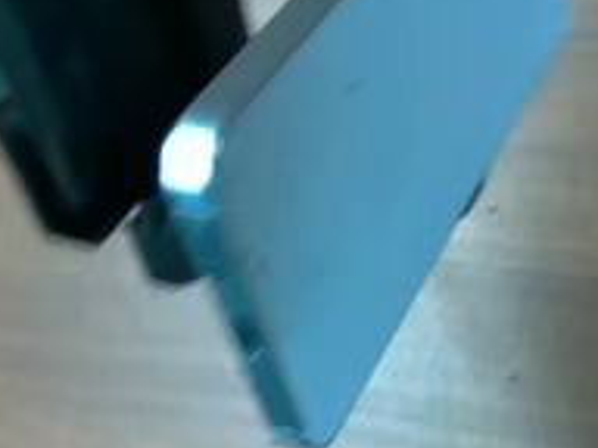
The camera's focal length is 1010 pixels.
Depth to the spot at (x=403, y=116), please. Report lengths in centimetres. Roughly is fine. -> It's roughly 18 cm from the lens.
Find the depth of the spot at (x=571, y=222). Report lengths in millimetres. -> Depth: 445 mm.
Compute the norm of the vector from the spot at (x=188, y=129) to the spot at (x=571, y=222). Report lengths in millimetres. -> Straight line: 337 mm.
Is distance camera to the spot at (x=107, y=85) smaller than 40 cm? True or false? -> True.
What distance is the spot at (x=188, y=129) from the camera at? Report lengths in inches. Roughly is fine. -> Depth: 5 in.
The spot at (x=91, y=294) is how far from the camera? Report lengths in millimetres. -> Somewhere near 581 mm.
